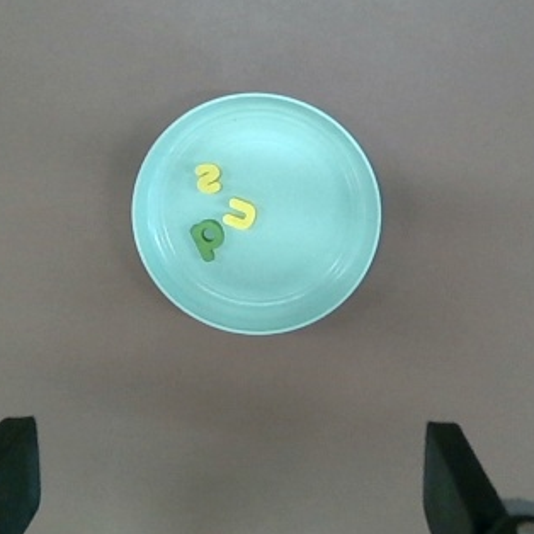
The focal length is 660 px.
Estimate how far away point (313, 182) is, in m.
0.54
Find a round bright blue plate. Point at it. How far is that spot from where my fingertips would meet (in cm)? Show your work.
Where the fingertips would meet: at (238, 439), depth ~ 16.4 cm
Round bright blue plate: at (274, 274), depth ~ 55.0 cm
Forward = object depth - fingertip depth = 55.0 - 16.4 = 38.6 cm
Right of the fingertips ~ 0.5 cm
Down from the fingertips ~ 0.3 cm
Total distance = sqrt(forward**2 + right**2 + down**2) = sqrt(38.6**2 + 0.5**2 + 0.3**2) = 38.6 cm
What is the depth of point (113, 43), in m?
0.52
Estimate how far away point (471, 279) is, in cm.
55.5
